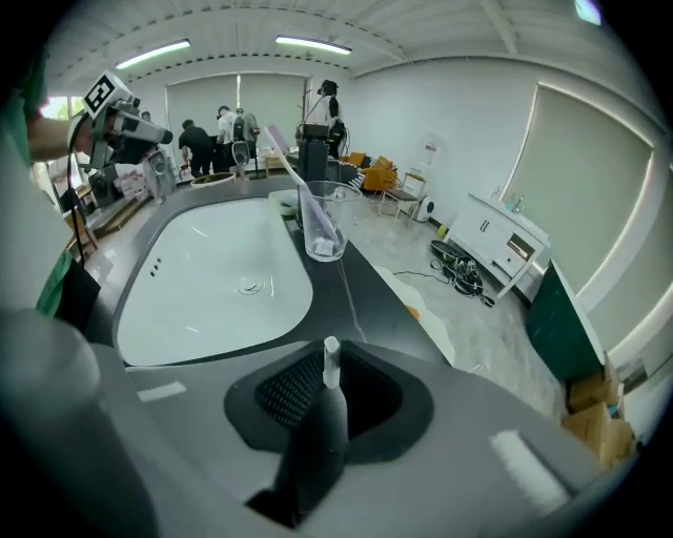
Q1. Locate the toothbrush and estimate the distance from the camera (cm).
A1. [321, 226], 20.6 centimetres

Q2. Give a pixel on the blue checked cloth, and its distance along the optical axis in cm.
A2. There isn't a blue checked cloth in this view.

